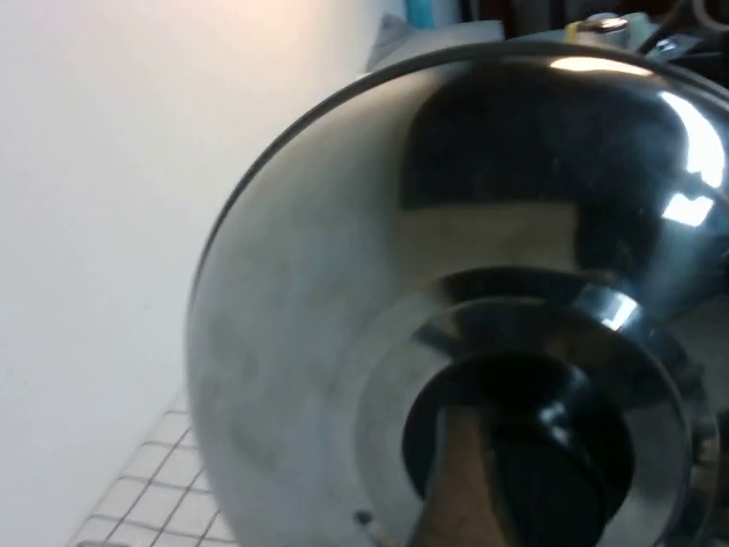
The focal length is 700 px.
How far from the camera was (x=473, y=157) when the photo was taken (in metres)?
0.14

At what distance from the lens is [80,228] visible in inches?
23.60

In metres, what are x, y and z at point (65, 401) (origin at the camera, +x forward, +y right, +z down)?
(0.588, -0.251, 0.108)

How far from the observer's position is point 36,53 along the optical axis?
552 mm

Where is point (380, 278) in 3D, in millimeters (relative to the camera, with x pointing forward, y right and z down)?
(147, 3, 1)

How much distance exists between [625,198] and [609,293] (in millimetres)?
18

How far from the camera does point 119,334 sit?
2.127 ft

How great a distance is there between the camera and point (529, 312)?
0.14m

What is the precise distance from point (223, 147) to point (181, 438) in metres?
0.33

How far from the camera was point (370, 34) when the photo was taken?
1.25 m

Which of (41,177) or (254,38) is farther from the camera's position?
(254,38)

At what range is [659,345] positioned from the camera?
5.13 inches

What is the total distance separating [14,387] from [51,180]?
16.6 centimetres

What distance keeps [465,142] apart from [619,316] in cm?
4.5

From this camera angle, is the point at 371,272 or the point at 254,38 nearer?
the point at 371,272

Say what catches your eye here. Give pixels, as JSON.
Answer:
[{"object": "mirror-bright dome", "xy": [343, 296]}]

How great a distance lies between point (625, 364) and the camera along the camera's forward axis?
13.2cm

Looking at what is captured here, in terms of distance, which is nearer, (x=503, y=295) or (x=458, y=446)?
(x=458, y=446)
